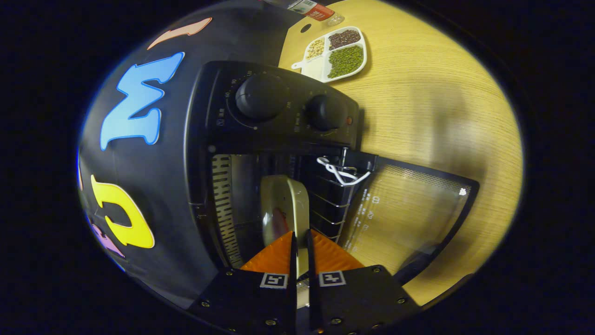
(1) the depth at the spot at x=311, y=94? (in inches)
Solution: About 4.6 in
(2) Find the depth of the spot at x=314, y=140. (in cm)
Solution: About 13.6 cm
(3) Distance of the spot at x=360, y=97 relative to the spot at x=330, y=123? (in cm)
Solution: About 9.7 cm
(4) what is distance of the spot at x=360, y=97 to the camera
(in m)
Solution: About 0.166 m
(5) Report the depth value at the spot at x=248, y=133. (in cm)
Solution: About 10.3 cm
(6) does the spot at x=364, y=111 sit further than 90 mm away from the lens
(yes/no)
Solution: Yes
